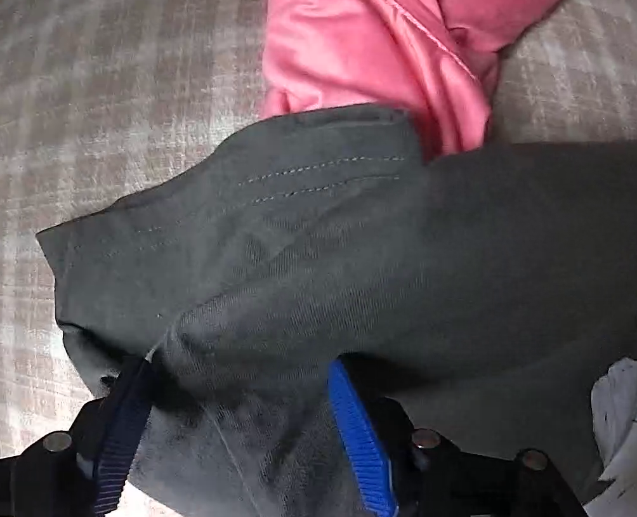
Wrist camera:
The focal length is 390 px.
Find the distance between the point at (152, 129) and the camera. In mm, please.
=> 156 mm
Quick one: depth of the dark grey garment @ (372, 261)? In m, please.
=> 0.117 m
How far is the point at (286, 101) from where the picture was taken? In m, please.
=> 0.134 m
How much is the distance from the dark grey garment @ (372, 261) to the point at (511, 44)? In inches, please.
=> 5.1 in
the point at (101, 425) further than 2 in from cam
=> Yep
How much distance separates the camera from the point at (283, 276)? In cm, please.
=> 11.9 cm
